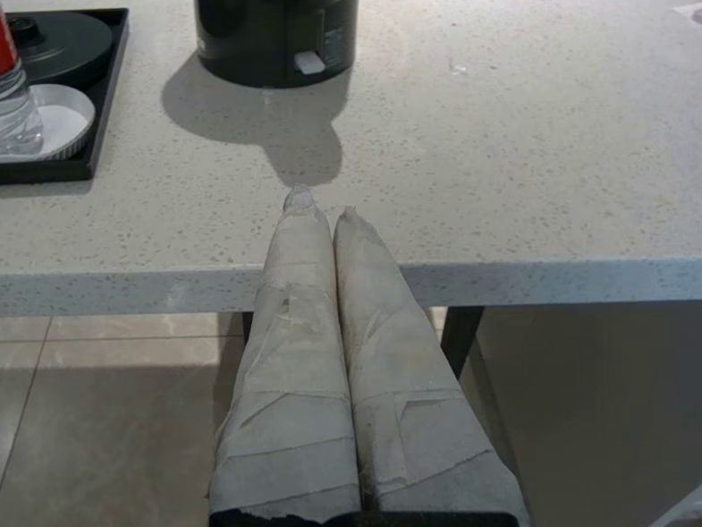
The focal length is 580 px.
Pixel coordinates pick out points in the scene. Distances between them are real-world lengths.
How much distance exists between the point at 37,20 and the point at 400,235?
0.367 metres

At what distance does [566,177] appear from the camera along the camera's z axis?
1.155 ft

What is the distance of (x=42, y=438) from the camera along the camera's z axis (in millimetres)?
1101

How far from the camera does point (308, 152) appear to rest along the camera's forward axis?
0.357 m

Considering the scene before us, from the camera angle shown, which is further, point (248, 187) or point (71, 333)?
point (71, 333)

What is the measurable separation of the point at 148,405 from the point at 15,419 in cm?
27.8

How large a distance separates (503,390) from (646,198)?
2.761ft

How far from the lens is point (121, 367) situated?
1.229m

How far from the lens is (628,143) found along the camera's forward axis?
381mm

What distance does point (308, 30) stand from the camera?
39.6 centimetres

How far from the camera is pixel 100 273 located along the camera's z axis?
10.80 inches

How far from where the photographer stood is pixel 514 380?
42.64 inches

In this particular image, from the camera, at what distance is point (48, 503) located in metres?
1.023

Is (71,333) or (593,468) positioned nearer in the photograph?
(593,468)

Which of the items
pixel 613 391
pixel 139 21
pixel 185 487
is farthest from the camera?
pixel 185 487

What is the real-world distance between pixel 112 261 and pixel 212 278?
0.052m

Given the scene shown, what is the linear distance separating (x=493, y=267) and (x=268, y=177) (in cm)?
13.6

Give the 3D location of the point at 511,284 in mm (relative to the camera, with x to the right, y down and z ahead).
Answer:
(81, 11, 308)

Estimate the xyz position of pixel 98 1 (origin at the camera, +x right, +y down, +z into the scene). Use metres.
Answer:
(-0.232, -0.241, 0.507)

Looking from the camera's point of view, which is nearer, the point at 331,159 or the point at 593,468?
the point at 331,159

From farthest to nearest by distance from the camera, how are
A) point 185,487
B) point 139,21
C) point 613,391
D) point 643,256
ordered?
point 185,487
point 613,391
point 139,21
point 643,256

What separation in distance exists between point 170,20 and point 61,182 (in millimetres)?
223

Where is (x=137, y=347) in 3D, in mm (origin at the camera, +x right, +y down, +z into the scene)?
(-488, 192, 1269)
